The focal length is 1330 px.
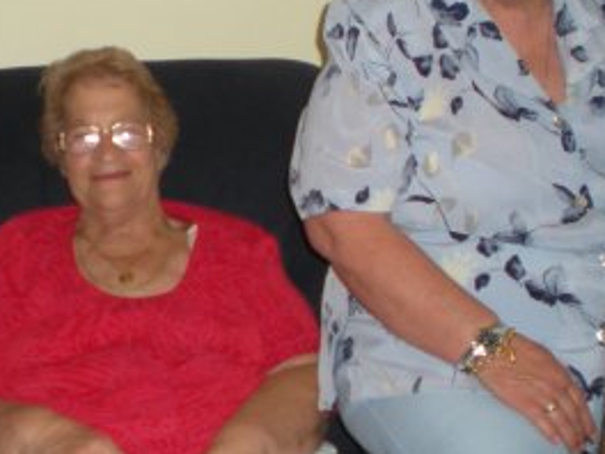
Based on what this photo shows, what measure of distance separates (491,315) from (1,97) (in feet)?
3.15

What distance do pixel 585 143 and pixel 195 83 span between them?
700mm

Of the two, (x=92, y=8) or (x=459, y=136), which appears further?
(x=92, y=8)

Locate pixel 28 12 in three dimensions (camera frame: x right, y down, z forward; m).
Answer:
(-0.53, -0.41, 2.54)

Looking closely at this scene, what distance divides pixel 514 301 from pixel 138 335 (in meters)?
0.54

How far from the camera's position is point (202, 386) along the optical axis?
192cm

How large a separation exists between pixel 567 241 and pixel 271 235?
1.70 feet

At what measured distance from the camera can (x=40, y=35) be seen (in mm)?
2555

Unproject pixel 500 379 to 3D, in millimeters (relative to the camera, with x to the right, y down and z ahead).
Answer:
(260, 202, 1803)

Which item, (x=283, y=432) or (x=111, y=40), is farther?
(x=111, y=40)

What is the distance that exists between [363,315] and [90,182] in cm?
45

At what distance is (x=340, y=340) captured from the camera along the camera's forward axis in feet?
6.48

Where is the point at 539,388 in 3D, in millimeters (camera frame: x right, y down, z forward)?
(310, 213, 1802)

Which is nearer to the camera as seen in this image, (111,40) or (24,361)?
(24,361)

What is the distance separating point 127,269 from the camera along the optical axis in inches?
78.9

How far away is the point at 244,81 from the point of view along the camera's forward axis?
2.34 metres

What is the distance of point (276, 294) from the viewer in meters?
2.04

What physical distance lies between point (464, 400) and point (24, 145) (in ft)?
2.96

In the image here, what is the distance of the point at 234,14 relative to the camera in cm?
260

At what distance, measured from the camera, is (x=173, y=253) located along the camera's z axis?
2031 mm

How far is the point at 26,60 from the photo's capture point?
256cm
